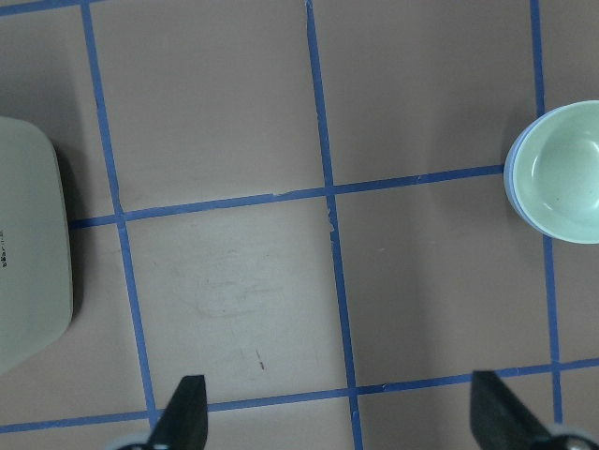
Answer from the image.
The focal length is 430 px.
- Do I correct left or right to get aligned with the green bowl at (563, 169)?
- Looks like right.
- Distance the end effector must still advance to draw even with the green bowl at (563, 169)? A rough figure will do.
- 34 centimetres in the pointing direction.
